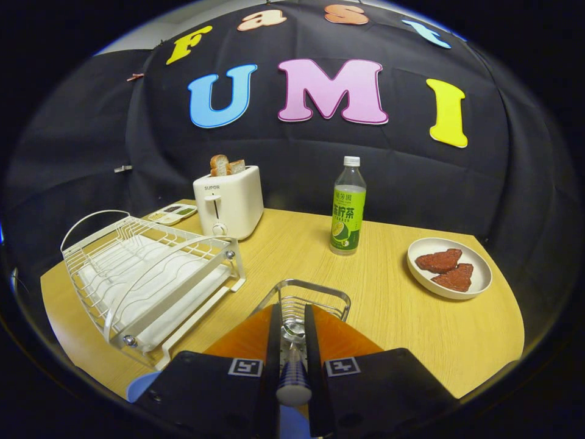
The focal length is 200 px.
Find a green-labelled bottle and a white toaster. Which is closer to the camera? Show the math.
Green-labelled bottle: at (348, 211), depth ≈ 34.4 cm
White toaster: at (228, 204), depth ≈ 39.3 cm
Compare the depths: 34.4 < 39.3
Closer: green-labelled bottle
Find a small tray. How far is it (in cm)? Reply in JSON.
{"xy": [172, 213], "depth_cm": 57.6}
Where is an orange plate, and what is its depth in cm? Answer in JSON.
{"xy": [237, 343], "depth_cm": 8.5}
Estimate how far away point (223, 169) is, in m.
0.455
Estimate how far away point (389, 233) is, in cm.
47.3
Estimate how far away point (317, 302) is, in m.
0.269
